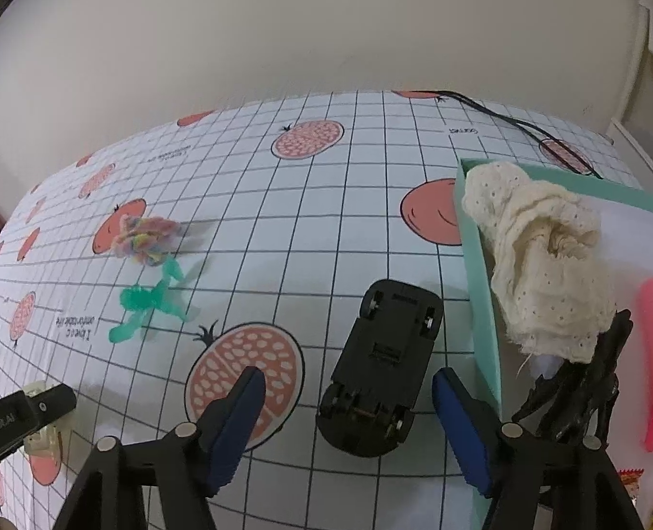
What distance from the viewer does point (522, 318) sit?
8.9cm

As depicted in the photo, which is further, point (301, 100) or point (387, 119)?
point (301, 100)

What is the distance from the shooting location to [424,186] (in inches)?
6.95

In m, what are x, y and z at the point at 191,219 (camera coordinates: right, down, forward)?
(-0.095, -0.033, 0.192)

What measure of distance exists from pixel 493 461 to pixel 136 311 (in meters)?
0.186

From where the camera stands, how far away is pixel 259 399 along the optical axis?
9.5cm

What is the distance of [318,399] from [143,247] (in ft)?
0.441

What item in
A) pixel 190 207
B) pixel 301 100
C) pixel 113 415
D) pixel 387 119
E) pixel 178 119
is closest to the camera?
pixel 113 415

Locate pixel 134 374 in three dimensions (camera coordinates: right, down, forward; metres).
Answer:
(-0.109, 0.058, 0.131)

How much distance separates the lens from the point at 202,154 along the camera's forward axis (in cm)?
24.5

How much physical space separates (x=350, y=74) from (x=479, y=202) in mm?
268

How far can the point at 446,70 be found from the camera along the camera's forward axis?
0.870 ft

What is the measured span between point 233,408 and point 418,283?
10.0 centimetres

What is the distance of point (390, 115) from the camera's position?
0.777ft

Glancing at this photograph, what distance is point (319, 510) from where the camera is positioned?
0.279ft

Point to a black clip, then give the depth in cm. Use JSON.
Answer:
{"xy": [578, 386], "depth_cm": 7.2}

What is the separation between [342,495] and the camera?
88 millimetres

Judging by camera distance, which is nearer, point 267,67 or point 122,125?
point 267,67

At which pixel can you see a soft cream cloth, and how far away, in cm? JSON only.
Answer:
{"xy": [539, 280], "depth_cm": 8.7}
